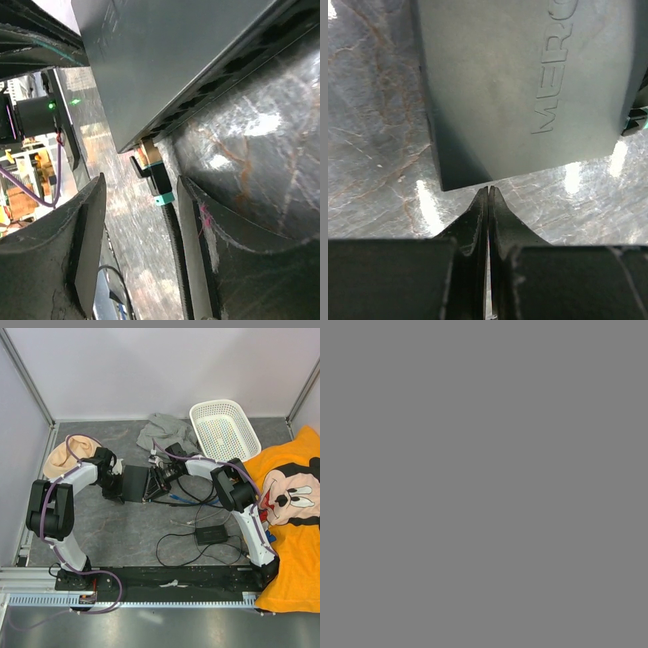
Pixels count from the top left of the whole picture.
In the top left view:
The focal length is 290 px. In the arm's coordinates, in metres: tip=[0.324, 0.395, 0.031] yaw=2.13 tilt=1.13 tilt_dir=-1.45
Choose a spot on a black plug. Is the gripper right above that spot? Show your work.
Black plug: at (154, 177)
Where the gripper would land: (151, 180)
Gap right in the image: about 0.002 m
Gap up in the image: about 0.003 m
Image right, in the arm's axes = (cos(yaw), sin(yaw)) = (cos(2.13), sin(2.13)) = (-0.531, 0.848)
Image up, in the arm's axes = (-sin(yaw), cos(yaw)) = (-0.848, -0.531)
Move = gap right * image right + gap up * image up = 0.002 * (-0.531, 0.848) + 0.003 * (-0.848, -0.531) = (-0.004, 0.000) m
New position = tip + move = (0.324, 0.395) + (-0.004, 0.000) = (0.320, 0.395) m
Distance to move = sqrt((-0.004)^2 + 0.000^2) = 0.004 m
Lined up (within 0.02 m)? 0.004 < 0.02, so yes
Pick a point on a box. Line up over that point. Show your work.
Box: at (192, 31)
Where the gripper would land: (151, 180)
Gap right in the image: about 0.044 m
Gap up in the image: about 0.078 m
Image right, in the arm's axes = (cos(yaw), sin(yaw)) = (cos(2.13), sin(2.13)) = (-0.531, 0.848)
Image up, in the arm's axes = (-sin(yaw), cos(yaw)) = (-0.848, -0.531)
Move = gap right * image right + gap up * image up = 0.044 * (-0.531, 0.848) + 0.078 * (-0.848, -0.531) = (-0.090, -0.004) m
New position = tip + move = (0.324, 0.395) + (-0.090, -0.004) = (0.234, 0.391) m
Distance to move = sqrt((-0.090)^2 + (-0.004)^2) = 0.090 m
Lined up before the move (within 0.02 m)? 0.090 >= 0.02, so no
